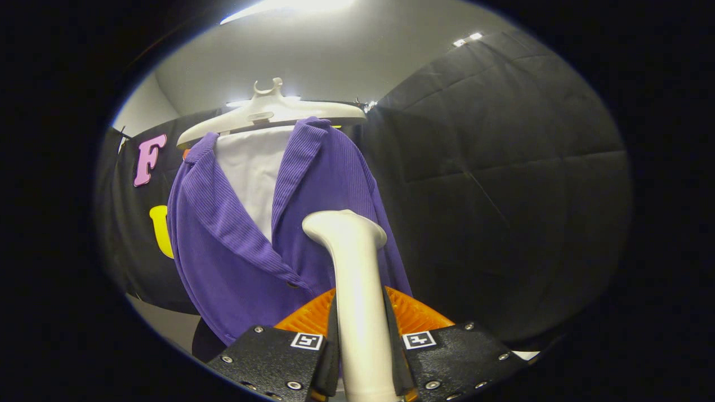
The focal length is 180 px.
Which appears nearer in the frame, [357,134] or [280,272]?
[280,272]

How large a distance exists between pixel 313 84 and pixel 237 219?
3.09 meters

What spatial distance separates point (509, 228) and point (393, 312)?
52.1 cm

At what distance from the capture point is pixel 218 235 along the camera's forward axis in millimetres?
176

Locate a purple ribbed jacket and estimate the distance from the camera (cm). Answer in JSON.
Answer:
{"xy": [232, 246], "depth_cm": 18.0}

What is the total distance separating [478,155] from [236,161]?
62.4cm

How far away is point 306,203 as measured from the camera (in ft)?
0.77

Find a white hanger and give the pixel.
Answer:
(266, 111)

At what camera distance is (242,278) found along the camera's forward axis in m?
0.20

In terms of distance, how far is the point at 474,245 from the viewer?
51.1cm

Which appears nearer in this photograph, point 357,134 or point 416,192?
point 416,192

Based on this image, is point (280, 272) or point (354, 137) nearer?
point (280, 272)

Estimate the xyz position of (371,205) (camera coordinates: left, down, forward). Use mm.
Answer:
(-20, 8, 271)

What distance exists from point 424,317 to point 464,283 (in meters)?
0.63

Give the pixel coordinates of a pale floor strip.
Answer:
(165, 320)

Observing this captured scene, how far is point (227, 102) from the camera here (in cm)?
204.5

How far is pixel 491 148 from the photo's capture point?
0.43 metres

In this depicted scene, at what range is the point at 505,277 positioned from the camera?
1.274ft

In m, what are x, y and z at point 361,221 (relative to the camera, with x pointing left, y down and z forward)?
(-0.003, 0.022, 0.172)

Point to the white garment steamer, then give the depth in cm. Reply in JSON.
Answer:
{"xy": [357, 291], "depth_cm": 10.8}

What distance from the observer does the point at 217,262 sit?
188 mm
